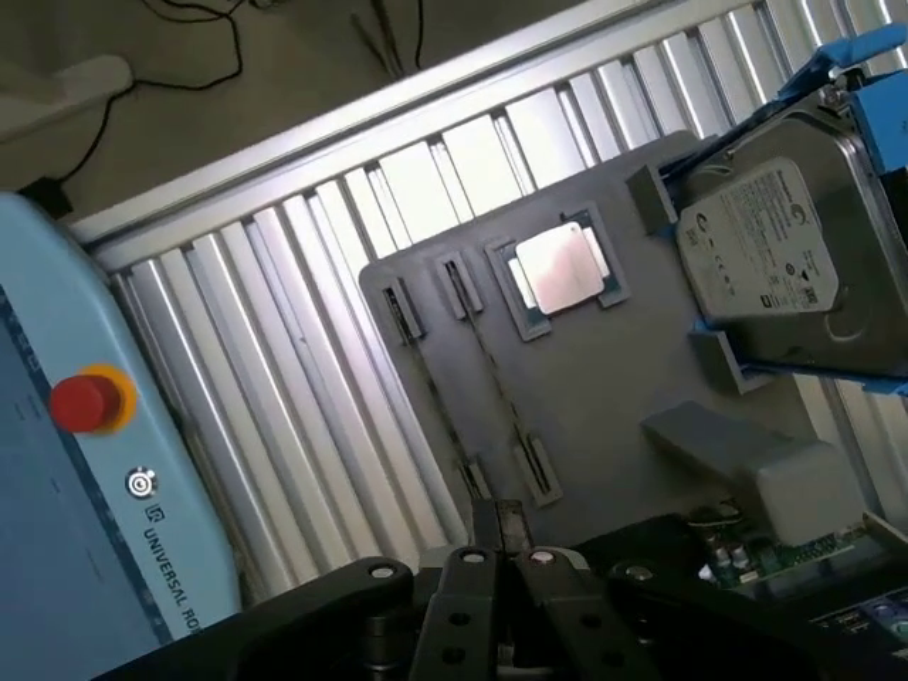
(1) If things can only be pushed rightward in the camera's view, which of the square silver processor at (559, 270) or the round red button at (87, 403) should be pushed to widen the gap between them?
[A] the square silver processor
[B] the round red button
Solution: A
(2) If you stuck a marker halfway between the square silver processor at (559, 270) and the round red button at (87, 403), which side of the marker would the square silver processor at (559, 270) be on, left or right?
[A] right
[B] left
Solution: A
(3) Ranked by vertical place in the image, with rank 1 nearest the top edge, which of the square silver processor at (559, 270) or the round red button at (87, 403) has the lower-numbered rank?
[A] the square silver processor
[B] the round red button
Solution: A
